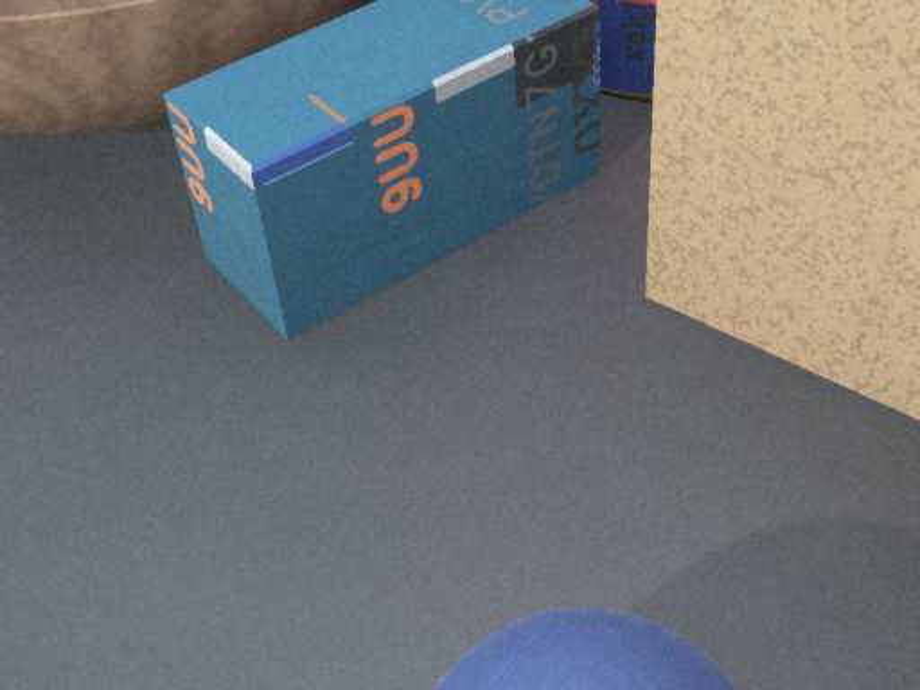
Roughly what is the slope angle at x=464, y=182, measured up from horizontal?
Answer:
90°.
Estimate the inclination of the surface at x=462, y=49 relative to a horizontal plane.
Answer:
0°.
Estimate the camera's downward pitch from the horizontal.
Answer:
44°.
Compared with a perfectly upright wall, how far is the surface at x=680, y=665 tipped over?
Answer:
54°.
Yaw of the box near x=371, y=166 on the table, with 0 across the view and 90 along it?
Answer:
37°.
